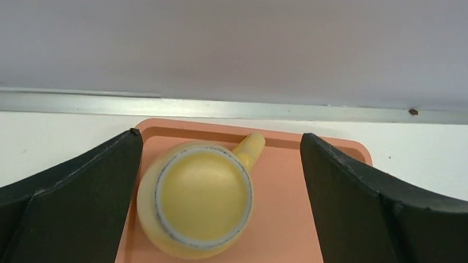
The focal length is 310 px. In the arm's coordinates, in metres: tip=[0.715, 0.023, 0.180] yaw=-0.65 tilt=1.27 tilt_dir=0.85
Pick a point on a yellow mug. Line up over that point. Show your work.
Yellow mug: pixel (195, 192)
Going straight down, the gripper lands at: (206, 156)
Error right in the picture ≈ -0.005 m
Error up in the picture ≈ -0.021 m
Picture right, in the arm's axes = (cos(yaw), sin(yaw)) = (cos(-0.65), sin(-0.65)) = (0.796, -0.605)
Picture up, in the arm's axes = (-sin(yaw), cos(yaw)) = (0.605, 0.796)
Move = error right × picture right + error up × picture up = -0.005 × (0.796, -0.605) + (-0.021) × (0.605, 0.796) = (-0.017, -0.014) m
Target = tip + move = (0.715, 0.023) + (-0.017, -0.014) = (0.698, 0.009) m
Distance to move = √((-0.017)² + (-0.014)²) = 0.022 m
Lined up before moving (within 0.02 m)? 0.022 ≥ 0.02, so no
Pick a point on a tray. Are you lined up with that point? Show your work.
Tray: pixel (276, 254)
Going straight down, the gripper lands at: (206, 156)
Error right in the picture ≈ 0.080 m
Error up in the picture ≈ -0.061 m
Picture right, in the arm's axes = (cos(yaw), sin(yaw)) = (cos(-0.65), sin(-0.65)) = (0.796, -0.605)
Picture up, in the arm's axes = (-sin(yaw), cos(yaw)) = (0.605, 0.796)
Move = error right × picture right + error up × picture up = 0.080 × (0.796, -0.605) + (-0.061) × (0.605, 0.796) = (0.027, -0.097) m
Target = tip + move = (0.715, 0.023) + (0.027, -0.097) = (0.742, -0.074) m
Distance to move = √(0.027² + (-0.097)²) = 0.101 m
Lined up (within 0.02 m)? 0.101 ≥ 0.02, so no
